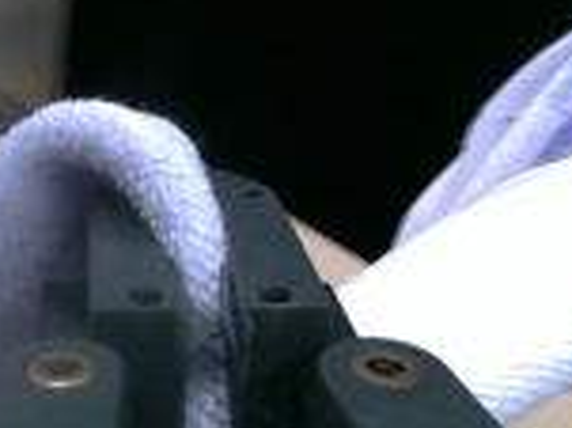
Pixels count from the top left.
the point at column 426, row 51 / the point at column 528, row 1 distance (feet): 0.5
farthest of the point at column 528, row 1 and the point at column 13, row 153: point at column 528, row 1
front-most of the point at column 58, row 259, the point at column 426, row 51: point at column 58, row 259
